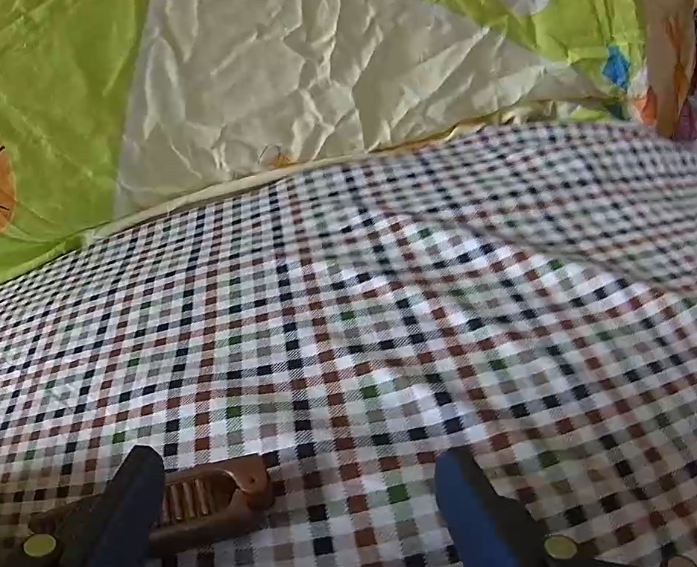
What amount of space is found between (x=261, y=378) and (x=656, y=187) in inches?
11.72

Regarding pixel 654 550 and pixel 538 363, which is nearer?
pixel 654 550

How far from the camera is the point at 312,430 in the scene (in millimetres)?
166

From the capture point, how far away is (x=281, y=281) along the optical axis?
0.813 ft

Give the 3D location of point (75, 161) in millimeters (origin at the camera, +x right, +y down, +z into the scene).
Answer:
(-192, -93, 280)

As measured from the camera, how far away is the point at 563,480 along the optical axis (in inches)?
5.22

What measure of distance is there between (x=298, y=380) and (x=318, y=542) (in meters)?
0.074

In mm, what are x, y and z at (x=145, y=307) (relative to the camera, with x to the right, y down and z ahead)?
(-119, 12, 251)

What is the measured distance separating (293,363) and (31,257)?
0.274 m

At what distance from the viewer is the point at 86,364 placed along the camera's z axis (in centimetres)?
21.8

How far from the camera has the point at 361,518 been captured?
0.135m

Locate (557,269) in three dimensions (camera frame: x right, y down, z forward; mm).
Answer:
(107, -9, 216)

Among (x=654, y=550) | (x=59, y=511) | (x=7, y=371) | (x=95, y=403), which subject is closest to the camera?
(x=654, y=550)

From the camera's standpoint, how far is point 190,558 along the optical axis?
129 millimetres

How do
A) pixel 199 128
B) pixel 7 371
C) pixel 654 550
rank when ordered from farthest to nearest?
pixel 199 128, pixel 7 371, pixel 654 550

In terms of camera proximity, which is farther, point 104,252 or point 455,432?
point 104,252

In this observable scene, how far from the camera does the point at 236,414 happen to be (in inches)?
6.94

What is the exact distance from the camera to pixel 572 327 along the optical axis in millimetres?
188

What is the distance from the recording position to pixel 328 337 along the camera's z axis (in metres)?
0.208

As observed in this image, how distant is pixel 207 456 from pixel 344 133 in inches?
10.12

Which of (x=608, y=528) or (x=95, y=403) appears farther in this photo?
(x=95, y=403)

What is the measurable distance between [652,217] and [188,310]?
0.294 metres

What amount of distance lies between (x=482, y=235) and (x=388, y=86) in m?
0.150
